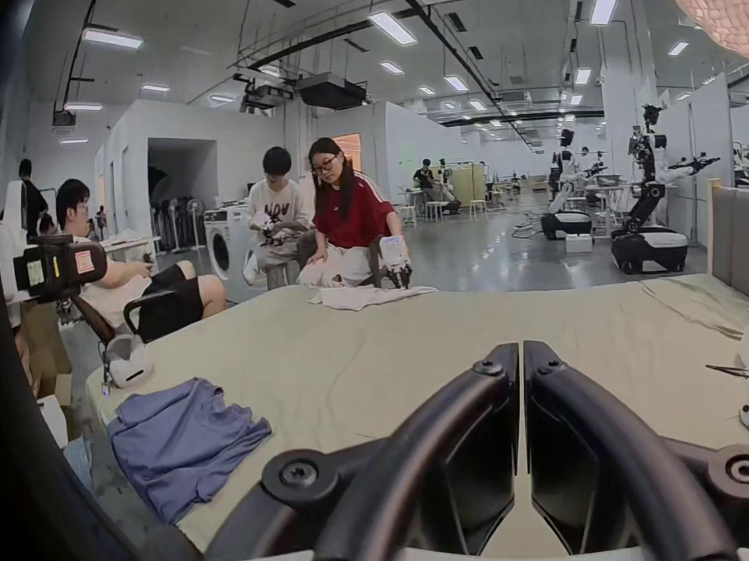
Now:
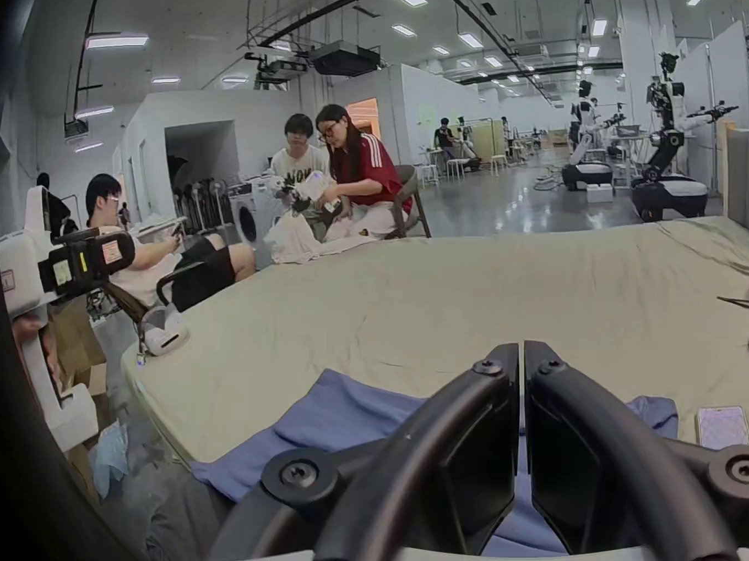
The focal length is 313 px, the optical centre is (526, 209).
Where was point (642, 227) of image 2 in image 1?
[625, 286]
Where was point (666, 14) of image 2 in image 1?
[648, 64]
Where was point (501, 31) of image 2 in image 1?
[487, 75]
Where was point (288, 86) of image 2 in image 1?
[273, 112]
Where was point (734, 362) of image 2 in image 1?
[726, 435]
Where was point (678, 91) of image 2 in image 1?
[661, 143]
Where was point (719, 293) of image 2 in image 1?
[708, 361]
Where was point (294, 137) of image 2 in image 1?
[272, 172]
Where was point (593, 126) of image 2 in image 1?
[574, 175]
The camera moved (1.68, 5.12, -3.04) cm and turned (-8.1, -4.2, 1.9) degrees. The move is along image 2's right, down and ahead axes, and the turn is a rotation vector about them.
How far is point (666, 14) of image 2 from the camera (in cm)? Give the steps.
Match in image 1: (648, 64)
Lens distortion: too large to triangulate
Depth by eye ~ 497.3 cm
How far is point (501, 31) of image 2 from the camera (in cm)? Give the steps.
Match in image 1: (487, 75)
Lens distortion: too large to triangulate
Depth by eye ~ 751.2 cm
